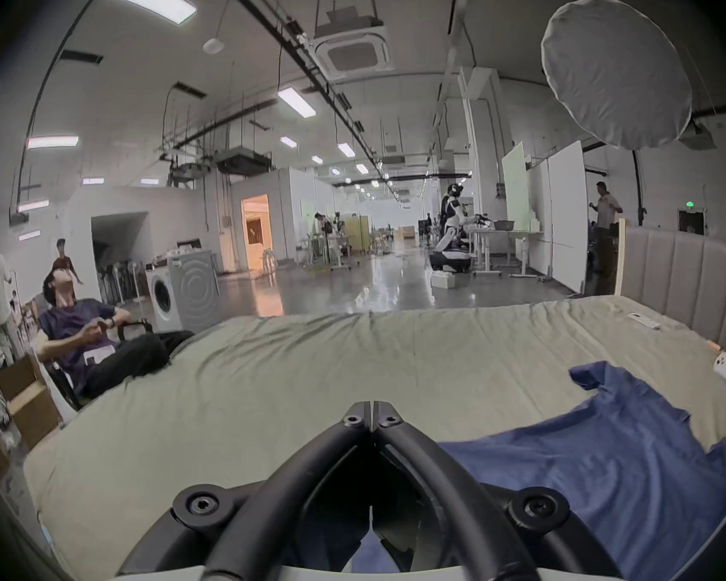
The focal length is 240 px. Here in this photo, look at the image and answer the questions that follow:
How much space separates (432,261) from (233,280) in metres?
4.823

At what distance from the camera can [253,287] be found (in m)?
4.705

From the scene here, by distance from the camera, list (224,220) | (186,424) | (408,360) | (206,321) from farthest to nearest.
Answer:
(224,220), (206,321), (408,360), (186,424)

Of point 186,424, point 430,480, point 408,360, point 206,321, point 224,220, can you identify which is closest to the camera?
point 430,480

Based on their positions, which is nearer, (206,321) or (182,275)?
(182,275)

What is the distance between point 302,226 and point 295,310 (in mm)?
4809

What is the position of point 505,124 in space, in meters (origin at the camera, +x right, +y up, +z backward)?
(3.522, 4.222, -4.556)

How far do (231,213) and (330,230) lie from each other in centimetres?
354.8

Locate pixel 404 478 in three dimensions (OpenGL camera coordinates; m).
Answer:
(0.014, -0.063, -0.065)

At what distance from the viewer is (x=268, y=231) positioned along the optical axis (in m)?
7.097

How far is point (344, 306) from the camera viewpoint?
2948mm

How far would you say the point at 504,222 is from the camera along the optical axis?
3.319m

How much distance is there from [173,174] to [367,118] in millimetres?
6075

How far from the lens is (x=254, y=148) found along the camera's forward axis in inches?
240.46

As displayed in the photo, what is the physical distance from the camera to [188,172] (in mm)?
5472

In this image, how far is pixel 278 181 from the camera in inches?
261.97

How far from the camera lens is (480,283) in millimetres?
3219

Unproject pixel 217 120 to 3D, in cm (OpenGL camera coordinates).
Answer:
(-404.4, 470.3, -493.6)

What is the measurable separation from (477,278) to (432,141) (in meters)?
5.674

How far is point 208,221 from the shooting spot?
20.996 ft

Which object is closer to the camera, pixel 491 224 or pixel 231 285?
pixel 491 224

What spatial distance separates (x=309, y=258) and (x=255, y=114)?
453.8cm

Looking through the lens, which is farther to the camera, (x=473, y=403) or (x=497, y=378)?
(x=497, y=378)
